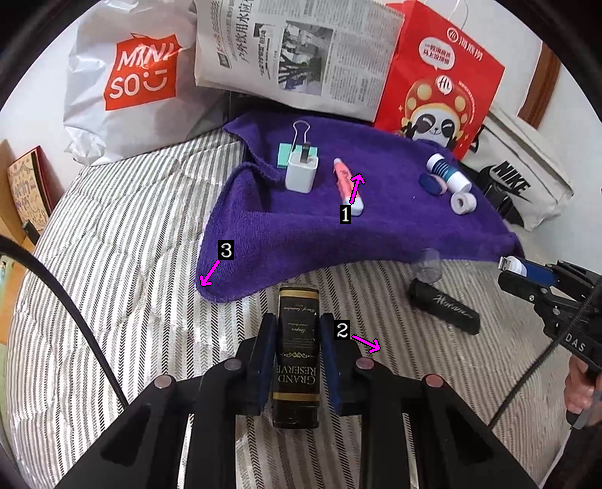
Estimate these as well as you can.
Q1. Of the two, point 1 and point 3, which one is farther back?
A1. Point 1

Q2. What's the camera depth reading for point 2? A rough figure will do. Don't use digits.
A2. Fourteen centimetres

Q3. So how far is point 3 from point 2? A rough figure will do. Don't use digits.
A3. Twelve centimetres

